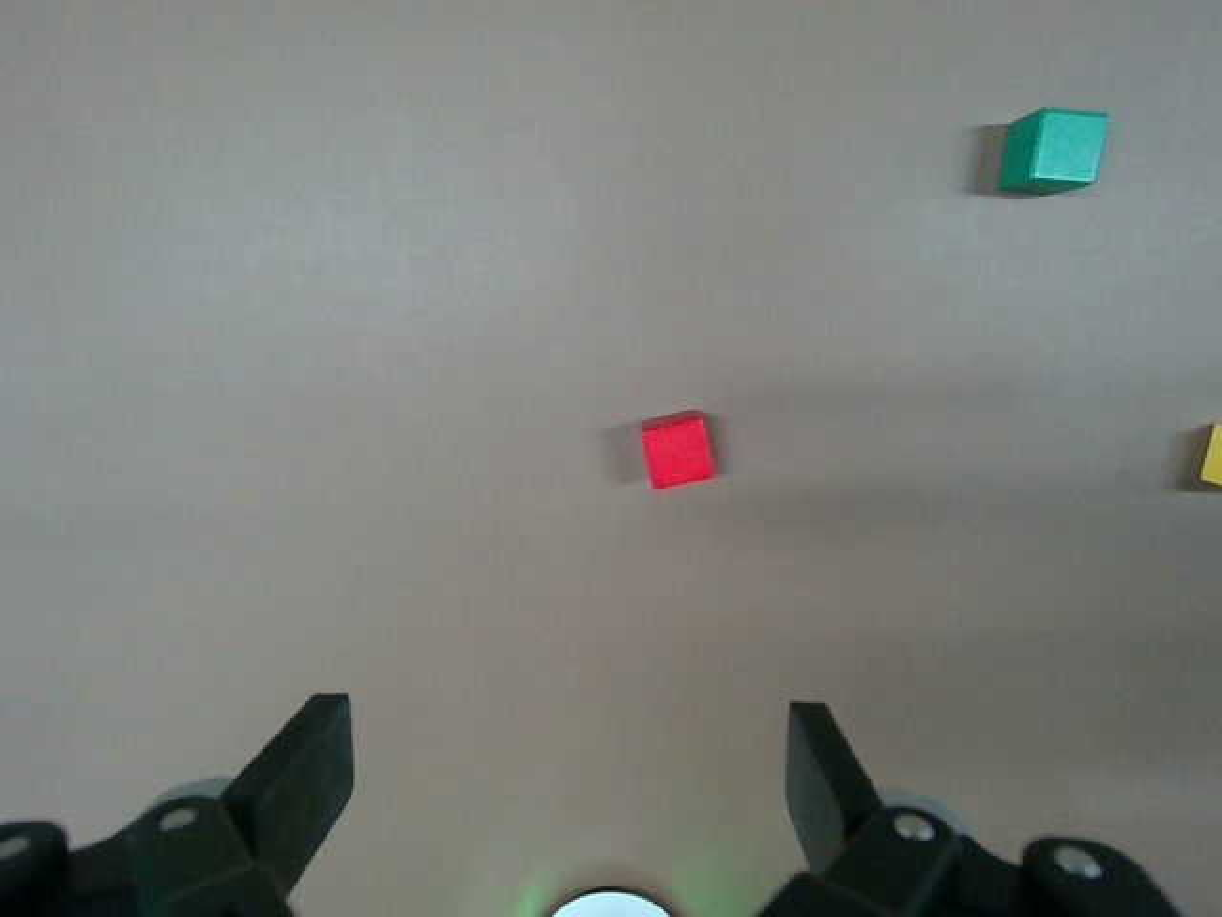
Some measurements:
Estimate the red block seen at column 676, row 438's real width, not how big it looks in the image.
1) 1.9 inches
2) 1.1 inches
1
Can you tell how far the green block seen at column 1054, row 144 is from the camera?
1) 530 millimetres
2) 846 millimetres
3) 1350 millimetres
1
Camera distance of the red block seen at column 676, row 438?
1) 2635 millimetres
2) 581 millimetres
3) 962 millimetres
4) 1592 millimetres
2
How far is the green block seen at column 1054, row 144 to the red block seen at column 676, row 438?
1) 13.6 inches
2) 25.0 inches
1
